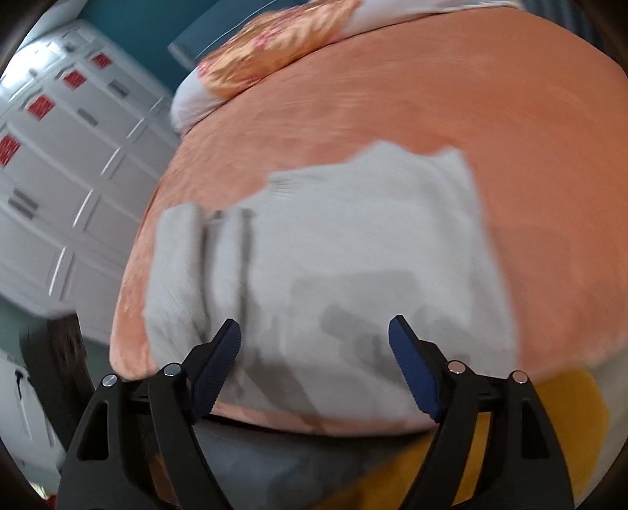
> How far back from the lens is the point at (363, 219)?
7.7 in
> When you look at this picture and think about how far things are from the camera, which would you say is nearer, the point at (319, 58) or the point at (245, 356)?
the point at (245, 356)
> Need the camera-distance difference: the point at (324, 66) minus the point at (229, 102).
-13.4 in
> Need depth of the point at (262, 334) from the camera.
8.0 in
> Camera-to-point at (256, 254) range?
10.0 in
